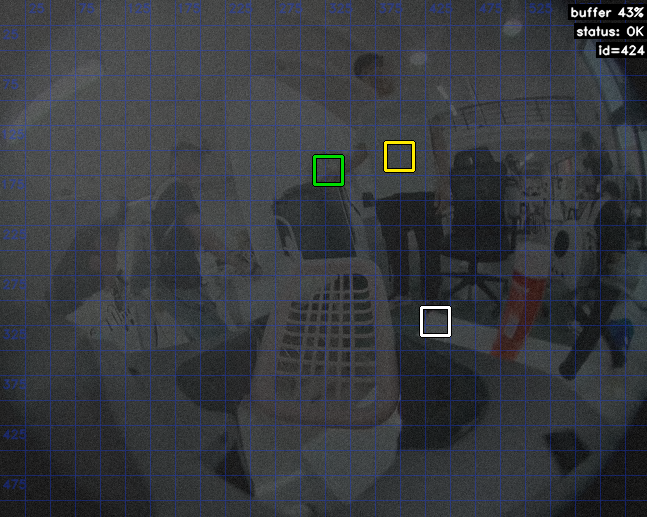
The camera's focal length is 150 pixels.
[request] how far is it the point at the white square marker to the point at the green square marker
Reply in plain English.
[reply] About 99.3 inches apart.
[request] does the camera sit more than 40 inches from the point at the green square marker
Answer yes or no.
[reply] yes
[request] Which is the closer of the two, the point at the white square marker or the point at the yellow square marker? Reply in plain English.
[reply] The nearer one is the point at the white square marker.
